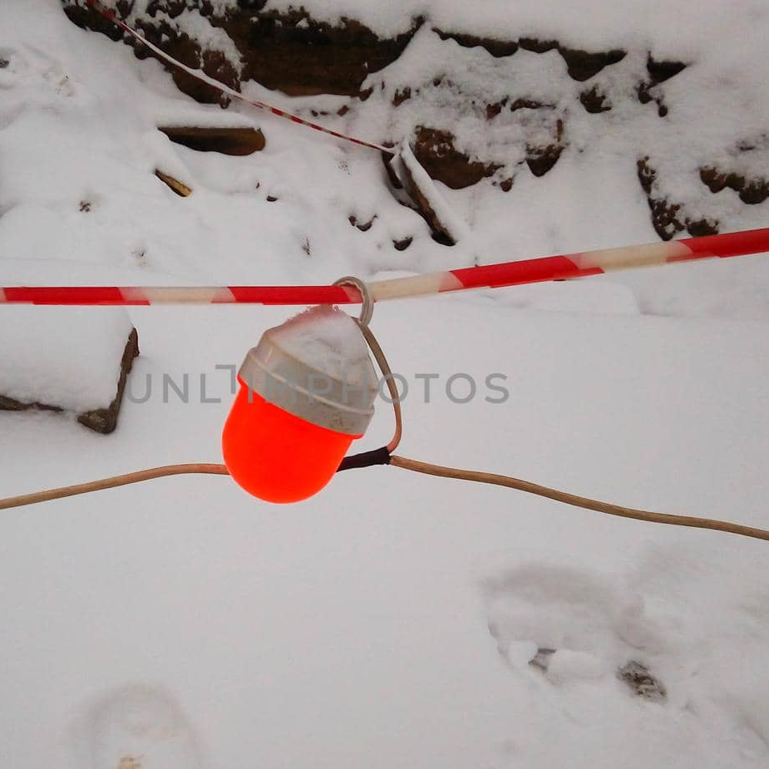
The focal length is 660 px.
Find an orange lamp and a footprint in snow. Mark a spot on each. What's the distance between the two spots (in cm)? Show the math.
Orange lamp: at (298, 406), depth ≈ 63.2 cm
Footprint in snow: at (571, 628), depth ≈ 98.7 cm
Gap across the image ≈ 52.4 cm
Depth gap = 98.7 - 63.2 = 35.5 cm
Total distance = √(gap across the image² + depth gap²) = √(52.4² + 35.5²) = 63.3 cm
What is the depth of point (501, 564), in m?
1.038
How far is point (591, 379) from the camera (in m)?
1.423
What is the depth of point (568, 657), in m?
0.952
